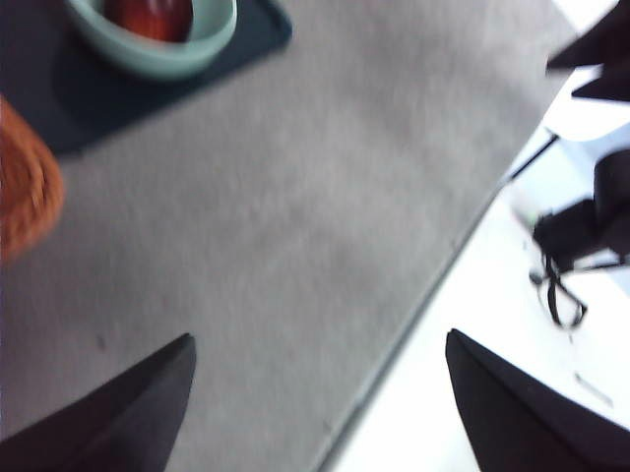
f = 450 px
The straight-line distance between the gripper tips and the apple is 29.5 cm.
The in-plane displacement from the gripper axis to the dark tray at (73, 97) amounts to 17.6 cm to the left and 5.2 cm up.
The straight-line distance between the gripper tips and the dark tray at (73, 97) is 29.0 cm.
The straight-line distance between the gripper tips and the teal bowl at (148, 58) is 27.9 cm.
